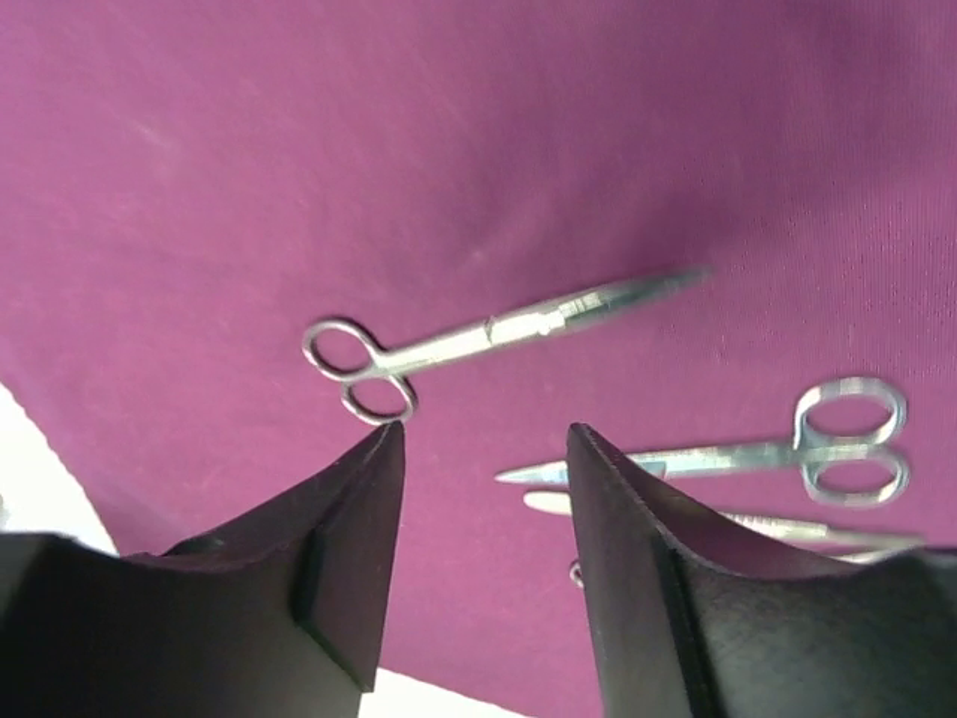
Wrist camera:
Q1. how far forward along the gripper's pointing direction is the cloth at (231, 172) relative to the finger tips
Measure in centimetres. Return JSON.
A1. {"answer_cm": 7.2}

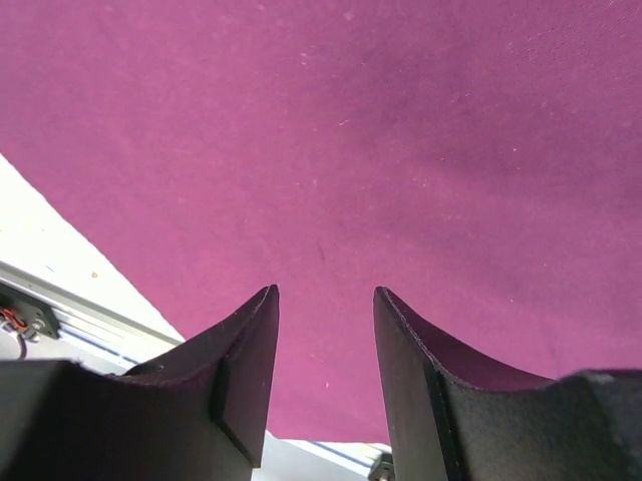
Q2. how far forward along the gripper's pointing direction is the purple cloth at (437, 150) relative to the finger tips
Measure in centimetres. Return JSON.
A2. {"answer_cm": 6.5}

